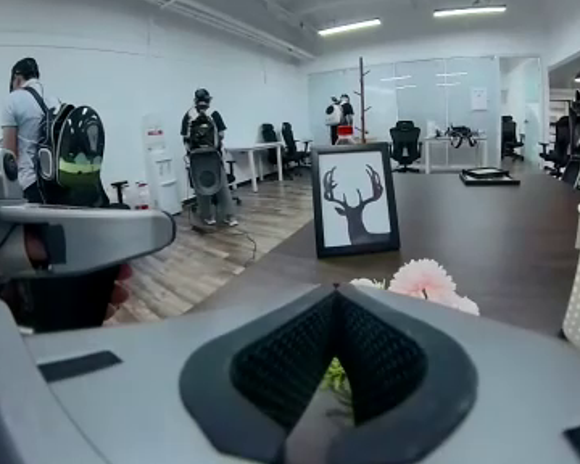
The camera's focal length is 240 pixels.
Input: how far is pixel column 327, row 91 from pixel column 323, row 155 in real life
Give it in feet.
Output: Around 17.7 ft.
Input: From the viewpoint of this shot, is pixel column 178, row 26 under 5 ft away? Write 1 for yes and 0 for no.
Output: 0
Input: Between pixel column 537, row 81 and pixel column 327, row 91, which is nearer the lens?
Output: Pixel column 537, row 81.
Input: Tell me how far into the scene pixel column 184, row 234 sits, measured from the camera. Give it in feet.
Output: Around 9.0 ft.
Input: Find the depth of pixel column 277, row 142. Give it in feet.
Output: Around 14.7 ft.
